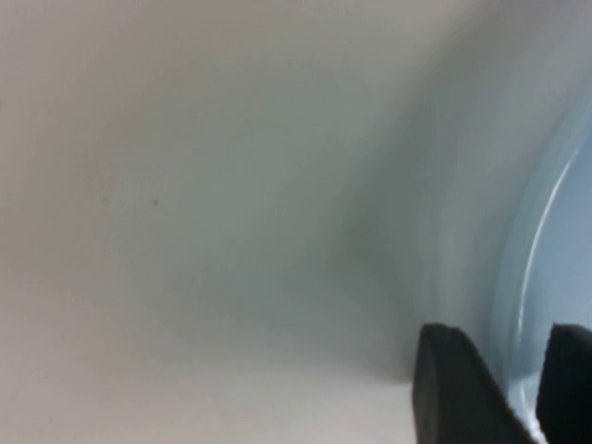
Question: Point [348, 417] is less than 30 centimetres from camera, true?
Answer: Yes

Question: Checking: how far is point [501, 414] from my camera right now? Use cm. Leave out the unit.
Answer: 8.1

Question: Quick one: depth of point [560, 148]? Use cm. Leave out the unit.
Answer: 12.6

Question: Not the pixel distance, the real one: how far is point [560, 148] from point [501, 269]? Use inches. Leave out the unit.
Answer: 1.2

